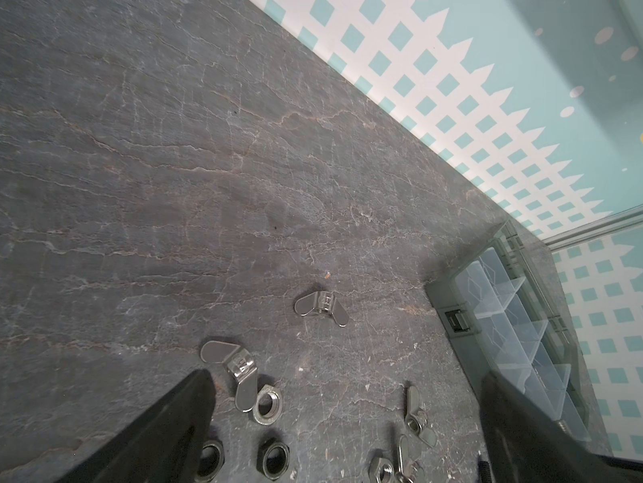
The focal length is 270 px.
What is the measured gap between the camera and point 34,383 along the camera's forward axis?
0.555 feet

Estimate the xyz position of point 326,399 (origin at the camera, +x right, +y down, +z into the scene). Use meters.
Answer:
(0.006, 0.134, 0.250)

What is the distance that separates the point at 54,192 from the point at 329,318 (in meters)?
0.233

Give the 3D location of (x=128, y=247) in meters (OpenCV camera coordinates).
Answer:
(-0.142, 0.004, 0.214)

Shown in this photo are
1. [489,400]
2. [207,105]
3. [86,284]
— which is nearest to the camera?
[489,400]

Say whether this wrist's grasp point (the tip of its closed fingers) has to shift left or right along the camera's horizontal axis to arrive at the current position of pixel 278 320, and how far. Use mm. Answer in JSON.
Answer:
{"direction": "left", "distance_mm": 45}

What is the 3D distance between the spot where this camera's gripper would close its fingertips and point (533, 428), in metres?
0.056

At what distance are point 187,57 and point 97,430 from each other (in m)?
0.315

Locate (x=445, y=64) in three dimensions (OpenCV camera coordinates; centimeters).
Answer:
(21.6, -28.7, 44.2)

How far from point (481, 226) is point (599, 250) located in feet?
1.439

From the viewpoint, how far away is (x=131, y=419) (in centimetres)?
18.3

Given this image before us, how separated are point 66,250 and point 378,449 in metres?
0.294

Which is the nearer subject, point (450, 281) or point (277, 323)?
point (277, 323)

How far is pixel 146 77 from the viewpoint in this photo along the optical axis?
266 millimetres

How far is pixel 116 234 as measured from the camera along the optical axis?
213mm

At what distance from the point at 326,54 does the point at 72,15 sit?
0.324m

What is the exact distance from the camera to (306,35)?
44.0 centimetres

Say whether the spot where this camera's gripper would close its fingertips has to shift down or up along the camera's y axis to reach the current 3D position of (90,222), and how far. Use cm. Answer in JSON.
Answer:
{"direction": "up", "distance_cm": 6.1}

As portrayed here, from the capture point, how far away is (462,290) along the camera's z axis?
335mm

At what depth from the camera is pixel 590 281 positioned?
663 mm

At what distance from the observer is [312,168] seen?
13.33 inches

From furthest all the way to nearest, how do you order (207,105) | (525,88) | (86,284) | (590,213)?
1. (590,213)
2. (525,88)
3. (207,105)
4. (86,284)

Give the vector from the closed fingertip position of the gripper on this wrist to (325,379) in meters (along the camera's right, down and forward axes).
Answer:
(-0.002, 0.072, 0.160)

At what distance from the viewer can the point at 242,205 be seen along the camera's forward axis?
0.272 m

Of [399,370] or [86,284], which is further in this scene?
[399,370]

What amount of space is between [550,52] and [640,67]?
0.152 meters

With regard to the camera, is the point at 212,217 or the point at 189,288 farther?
the point at 212,217
